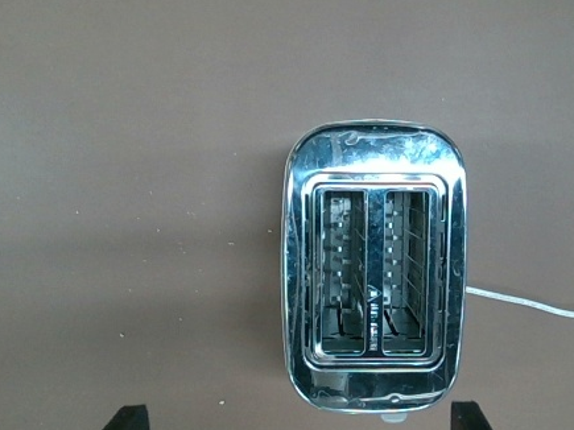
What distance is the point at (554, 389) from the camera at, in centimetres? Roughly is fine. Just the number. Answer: 59
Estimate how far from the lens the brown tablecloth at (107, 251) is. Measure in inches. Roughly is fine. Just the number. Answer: 24
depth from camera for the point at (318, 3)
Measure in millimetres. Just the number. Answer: 581
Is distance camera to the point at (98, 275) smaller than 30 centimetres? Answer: no
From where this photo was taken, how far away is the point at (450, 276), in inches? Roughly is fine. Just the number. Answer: 17
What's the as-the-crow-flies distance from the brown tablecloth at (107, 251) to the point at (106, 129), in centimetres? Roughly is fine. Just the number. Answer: 14
